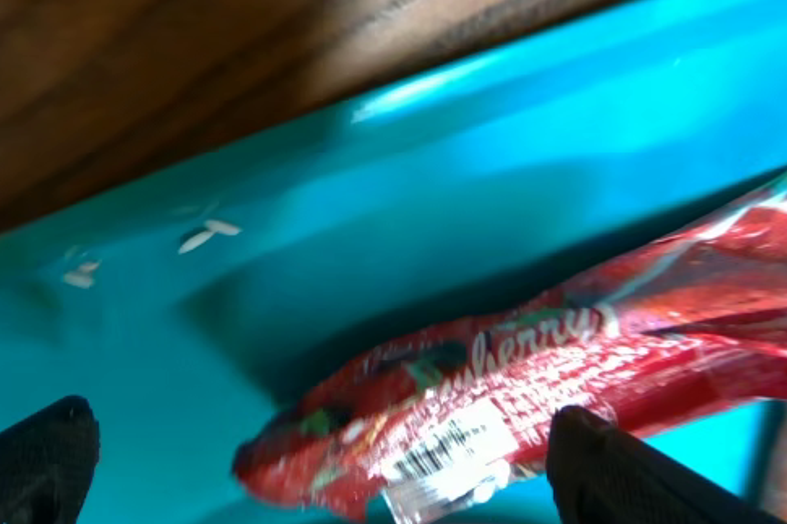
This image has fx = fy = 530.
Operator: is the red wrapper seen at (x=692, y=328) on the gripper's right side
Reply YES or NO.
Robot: YES
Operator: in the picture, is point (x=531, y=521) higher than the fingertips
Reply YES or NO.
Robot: NO
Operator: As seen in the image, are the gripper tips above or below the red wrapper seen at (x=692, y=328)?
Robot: below
